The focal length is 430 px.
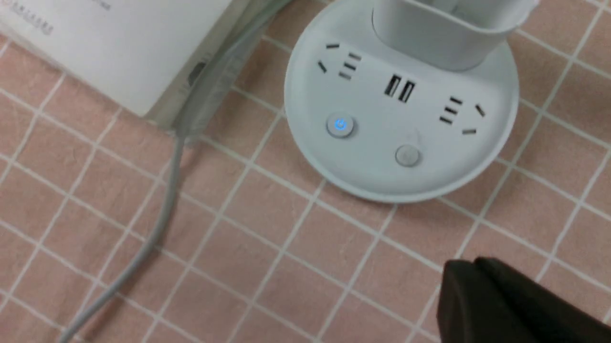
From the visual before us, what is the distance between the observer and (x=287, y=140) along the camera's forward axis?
0.921ft

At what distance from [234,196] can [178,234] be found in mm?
44

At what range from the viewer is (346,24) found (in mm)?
257

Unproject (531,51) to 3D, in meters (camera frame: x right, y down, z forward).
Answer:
(0.143, -0.080, 0.275)

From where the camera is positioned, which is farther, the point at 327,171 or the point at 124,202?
the point at 124,202

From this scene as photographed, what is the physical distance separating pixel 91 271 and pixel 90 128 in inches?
3.69

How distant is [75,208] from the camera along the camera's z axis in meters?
0.285

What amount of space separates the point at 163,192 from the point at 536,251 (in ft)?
0.787

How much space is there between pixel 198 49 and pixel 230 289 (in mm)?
150

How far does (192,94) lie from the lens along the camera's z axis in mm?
268

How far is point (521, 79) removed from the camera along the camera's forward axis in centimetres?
27.5

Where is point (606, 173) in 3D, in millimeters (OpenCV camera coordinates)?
(188, -2, 270)

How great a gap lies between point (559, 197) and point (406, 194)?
0.336 feet

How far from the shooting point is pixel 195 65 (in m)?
0.258

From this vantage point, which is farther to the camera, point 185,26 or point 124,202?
point 124,202

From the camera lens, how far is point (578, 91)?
0.895 ft

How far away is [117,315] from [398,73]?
9.18 inches

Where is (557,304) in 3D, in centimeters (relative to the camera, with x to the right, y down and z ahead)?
(5.4, 2.8, 9.4)

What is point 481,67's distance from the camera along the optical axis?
24.9 cm

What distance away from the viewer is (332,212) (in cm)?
27.7
